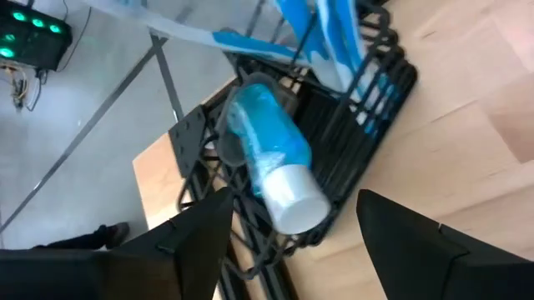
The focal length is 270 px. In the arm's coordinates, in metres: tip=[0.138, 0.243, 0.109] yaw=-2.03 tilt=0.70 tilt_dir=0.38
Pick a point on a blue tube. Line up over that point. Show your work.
Blue tube: pixel (267, 158)
Going straight down, the gripper lands at: (294, 199)
Offset right in the picture ≈ -0.016 m
Offset up in the picture ≈ 0.018 m
Picture right, in the arm's axes = (cos(yaw), sin(yaw)) = (cos(-2.03), sin(-2.03)) = (-0.443, -0.896)
Picture up, in the arm's axes = (-sin(yaw), cos(yaw)) = (0.896, -0.443)
Move = offset right * picture right + offset up * picture up = -0.016 * (-0.443, -0.896) + 0.018 * (0.896, -0.443) = (0.023, 0.006) m
New position = tip + move = (0.138, 0.243) + (0.023, 0.006) = (0.161, 0.249) m
Distance to move = sqrt(0.023^2 + 0.006^2) = 0.024 m
Lined up before the move (within 0.02 m)? 0.024 >= 0.02, so no
